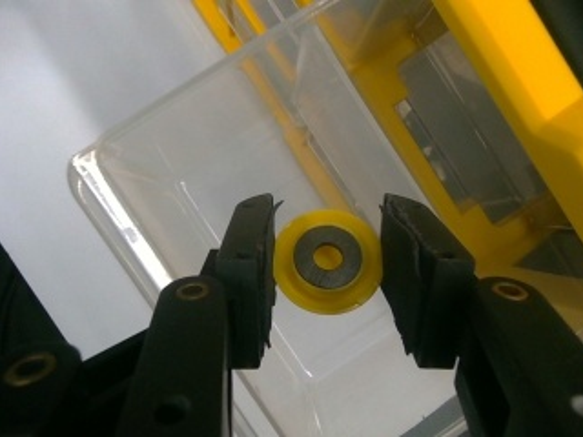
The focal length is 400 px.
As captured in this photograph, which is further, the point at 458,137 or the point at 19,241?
the point at 19,241

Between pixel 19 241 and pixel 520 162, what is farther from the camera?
pixel 19 241

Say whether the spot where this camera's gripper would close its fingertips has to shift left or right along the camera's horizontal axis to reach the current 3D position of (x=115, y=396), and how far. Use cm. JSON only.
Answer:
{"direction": "left", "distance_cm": 3.8}

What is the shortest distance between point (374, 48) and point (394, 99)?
0.03 metres

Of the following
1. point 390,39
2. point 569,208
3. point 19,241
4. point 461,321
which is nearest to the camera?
point 461,321

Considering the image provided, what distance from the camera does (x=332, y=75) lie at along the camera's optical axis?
11.4cm

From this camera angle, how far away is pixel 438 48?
186mm

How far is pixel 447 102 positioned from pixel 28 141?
0.38 metres

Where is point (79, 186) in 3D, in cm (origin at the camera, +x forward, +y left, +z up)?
(10.3, 5.5, 0.8)

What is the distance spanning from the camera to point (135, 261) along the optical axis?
105mm

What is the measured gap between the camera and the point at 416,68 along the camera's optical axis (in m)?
0.19

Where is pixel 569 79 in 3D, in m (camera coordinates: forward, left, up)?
(0.098, -0.070, 0.035)

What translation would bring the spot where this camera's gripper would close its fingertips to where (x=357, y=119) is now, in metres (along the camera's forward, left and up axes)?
(0.001, -0.009, 0.035)

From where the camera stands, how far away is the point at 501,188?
194mm

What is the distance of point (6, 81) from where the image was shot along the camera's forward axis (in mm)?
376

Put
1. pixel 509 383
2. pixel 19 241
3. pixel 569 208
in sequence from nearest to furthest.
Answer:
pixel 509 383 < pixel 569 208 < pixel 19 241

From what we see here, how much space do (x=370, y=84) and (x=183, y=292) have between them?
151 mm

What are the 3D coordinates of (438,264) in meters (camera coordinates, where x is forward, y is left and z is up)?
(0.072, -0.027, -0.009)

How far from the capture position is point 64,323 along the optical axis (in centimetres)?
37.8

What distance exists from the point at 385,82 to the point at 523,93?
0.10 meters

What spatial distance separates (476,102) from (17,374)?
198mm

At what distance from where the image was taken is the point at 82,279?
38.0cm

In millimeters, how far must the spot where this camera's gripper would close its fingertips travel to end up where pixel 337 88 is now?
44

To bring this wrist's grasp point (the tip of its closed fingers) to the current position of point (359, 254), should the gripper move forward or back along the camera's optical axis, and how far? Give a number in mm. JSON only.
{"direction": "back", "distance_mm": 23}

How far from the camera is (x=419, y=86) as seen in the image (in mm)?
190

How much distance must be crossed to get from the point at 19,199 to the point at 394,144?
35.9 cm

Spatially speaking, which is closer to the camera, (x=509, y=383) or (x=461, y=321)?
(x=509, y=383)
